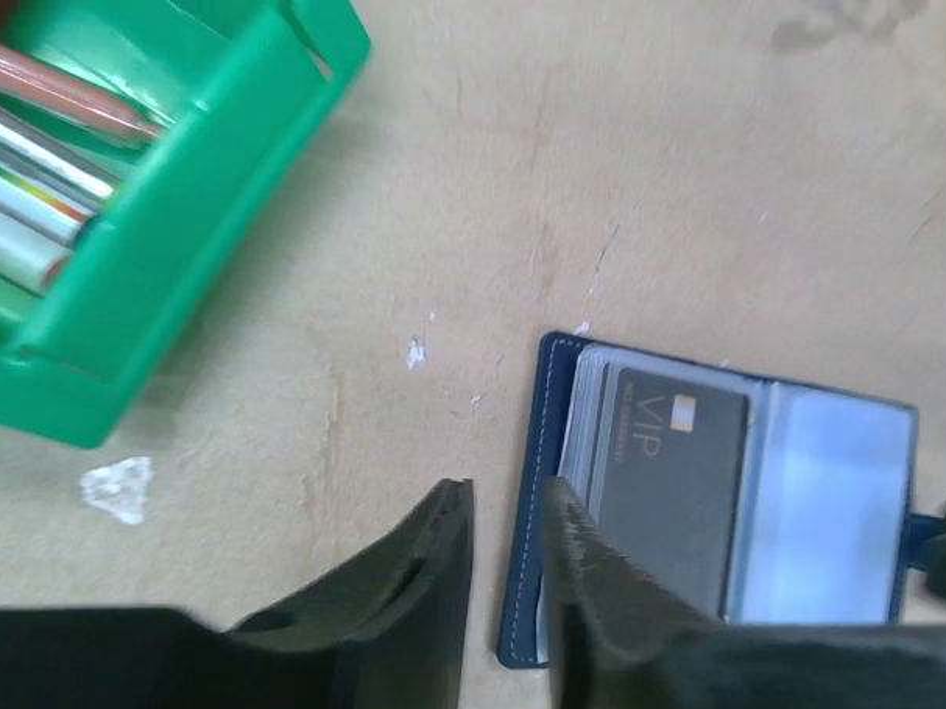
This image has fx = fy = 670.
1. Horizontal alignment with the green bin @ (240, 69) requires moving which way, left or right?
left
2. The green bin: still ahead of the fingertips after they advance 5 cm in the direction they face? Reply YES or NO.
YES
